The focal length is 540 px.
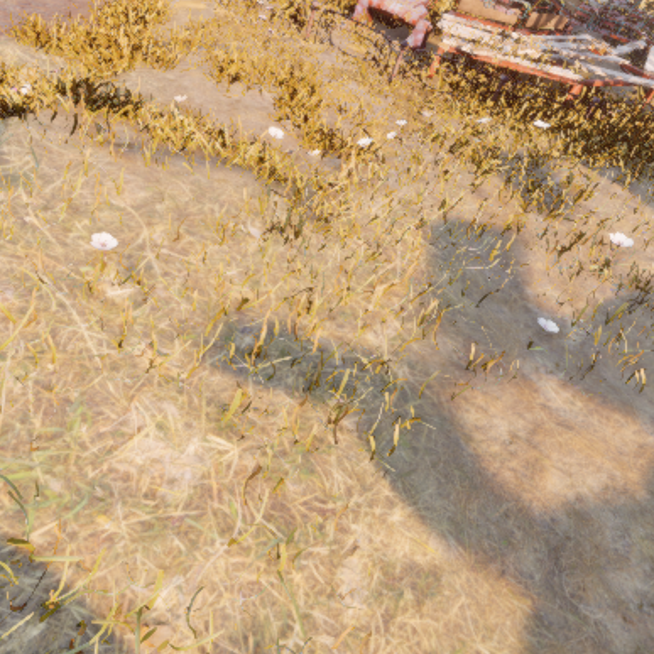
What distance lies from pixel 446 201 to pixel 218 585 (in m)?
5.64

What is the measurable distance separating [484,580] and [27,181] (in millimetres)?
4918

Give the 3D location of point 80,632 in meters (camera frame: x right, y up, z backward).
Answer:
(-1.20, -1.48, -2.62)

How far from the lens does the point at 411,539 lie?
393cm

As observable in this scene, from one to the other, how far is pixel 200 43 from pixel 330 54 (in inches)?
108

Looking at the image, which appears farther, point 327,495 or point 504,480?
point 504,480

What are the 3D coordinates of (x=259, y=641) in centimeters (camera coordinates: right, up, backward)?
(-39, -177, -312)

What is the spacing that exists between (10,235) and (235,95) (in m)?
5.15

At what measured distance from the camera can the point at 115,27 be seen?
9.04 m

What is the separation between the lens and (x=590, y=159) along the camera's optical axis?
9092 millimetres

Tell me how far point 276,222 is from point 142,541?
12.2 ft

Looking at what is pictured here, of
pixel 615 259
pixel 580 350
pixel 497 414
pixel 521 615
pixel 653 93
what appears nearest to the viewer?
pixel 521 615

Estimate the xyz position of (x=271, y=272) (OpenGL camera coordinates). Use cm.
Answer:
(-58, 56, -545)

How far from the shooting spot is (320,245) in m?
6.01

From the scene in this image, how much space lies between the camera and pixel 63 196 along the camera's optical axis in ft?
16.5

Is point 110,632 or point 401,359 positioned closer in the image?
point 110,632

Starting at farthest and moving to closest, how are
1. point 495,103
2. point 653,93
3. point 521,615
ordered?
1. point 653,93
2. point 495,103
3. point 521,615

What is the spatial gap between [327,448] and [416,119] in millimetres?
7288

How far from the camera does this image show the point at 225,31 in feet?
33.3

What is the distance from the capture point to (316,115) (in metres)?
8.74

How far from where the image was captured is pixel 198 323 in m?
4.61

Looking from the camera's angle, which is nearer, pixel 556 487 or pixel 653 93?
pixel 556 487

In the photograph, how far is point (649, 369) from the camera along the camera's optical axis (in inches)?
252
